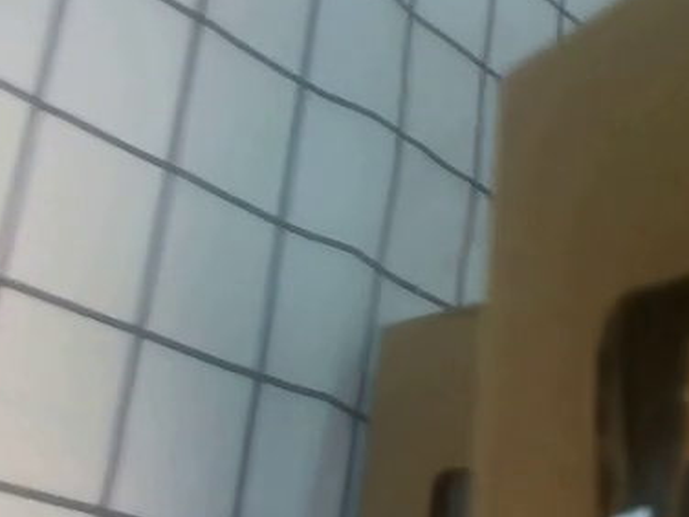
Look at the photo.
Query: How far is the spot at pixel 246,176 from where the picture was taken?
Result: 34.2 centimetres
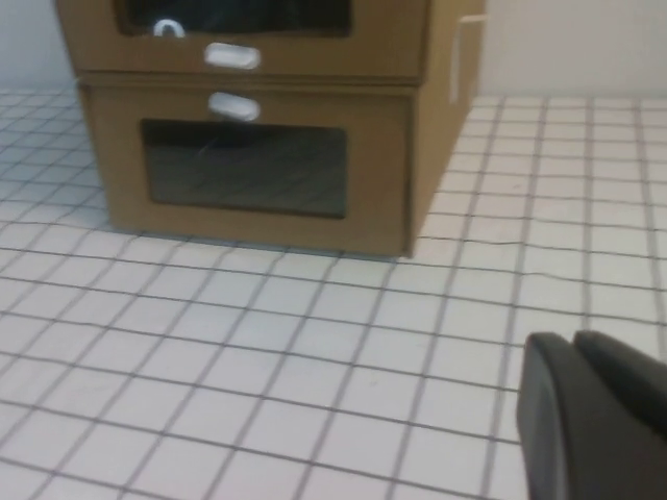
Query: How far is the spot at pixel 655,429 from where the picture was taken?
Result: 7.8 centimetres
